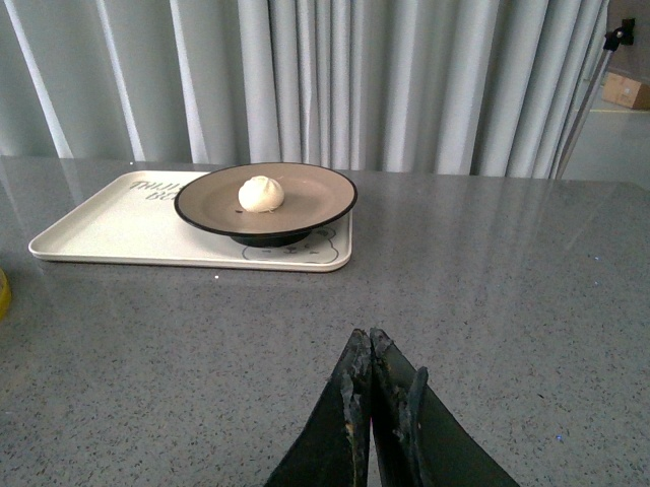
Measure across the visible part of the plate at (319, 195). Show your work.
Real size ~ 21.1 cm
Edges: (175, 204), (353, 204)
Size in pixels = 353 - 175 = 178 px
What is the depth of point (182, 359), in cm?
32.8
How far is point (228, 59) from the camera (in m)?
0.66
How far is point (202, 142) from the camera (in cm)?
70.5
